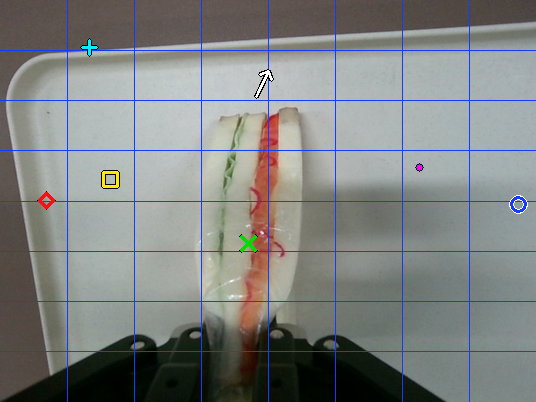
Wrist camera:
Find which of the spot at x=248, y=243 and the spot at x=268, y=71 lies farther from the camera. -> The spot at x=268, y=71, it's more distant.
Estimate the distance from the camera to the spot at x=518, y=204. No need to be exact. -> Somewhere near 187mm.
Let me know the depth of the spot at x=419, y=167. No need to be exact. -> I'd say 189mm.
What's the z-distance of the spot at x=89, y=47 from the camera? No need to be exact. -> Its depth is about 199mm.
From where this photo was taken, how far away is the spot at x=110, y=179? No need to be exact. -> I'd say 211mm.
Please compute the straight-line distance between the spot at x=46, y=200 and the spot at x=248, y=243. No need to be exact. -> I'd say 160mm.
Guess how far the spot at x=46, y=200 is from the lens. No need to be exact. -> About 217mm from the camera.
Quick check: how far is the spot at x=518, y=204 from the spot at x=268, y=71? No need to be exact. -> My estimate is 165mm.
